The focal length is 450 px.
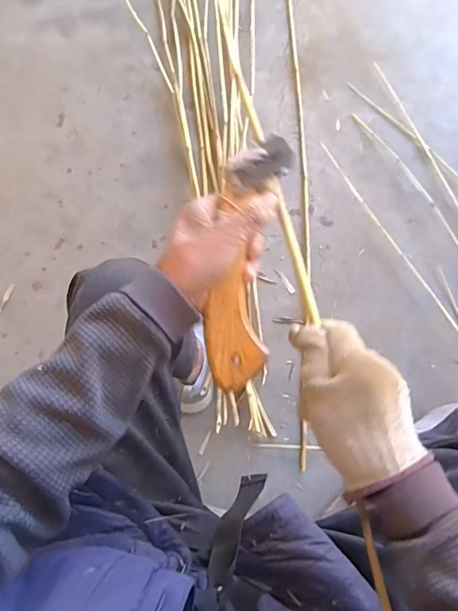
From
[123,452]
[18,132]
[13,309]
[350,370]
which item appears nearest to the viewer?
[350,370]

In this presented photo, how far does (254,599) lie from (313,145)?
3.425 ft

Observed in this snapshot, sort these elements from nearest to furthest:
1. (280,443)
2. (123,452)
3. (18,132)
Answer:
(123,452), (280,443), (18,132)

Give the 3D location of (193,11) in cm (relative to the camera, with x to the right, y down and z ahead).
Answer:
(-10.4, -85.6, 132.0)

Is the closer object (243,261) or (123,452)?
(243,261)

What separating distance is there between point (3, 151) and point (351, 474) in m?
1.209

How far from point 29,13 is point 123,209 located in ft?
2.497

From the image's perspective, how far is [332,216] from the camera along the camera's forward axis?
3.596 feet

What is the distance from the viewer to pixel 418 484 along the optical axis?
32.7cm

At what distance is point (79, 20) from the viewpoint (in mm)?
1343

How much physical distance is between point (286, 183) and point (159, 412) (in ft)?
2.518

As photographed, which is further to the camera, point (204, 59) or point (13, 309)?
point (204, 59)

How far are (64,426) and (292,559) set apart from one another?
0.824ft

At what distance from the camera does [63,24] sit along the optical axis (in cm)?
133.6

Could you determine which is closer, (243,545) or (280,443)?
(243,545)

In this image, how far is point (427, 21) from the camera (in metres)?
1.314

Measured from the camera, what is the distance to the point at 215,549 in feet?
1.383

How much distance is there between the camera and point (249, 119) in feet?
3.842

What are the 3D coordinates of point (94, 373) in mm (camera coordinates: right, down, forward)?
(-105, 53, 354)

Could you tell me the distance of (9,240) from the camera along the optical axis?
111.0 centimetres

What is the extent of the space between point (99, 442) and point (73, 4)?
1.470 meters

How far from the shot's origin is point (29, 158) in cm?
117.3

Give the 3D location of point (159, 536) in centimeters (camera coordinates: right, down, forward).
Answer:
(-6.9, 23.1, 45.3)
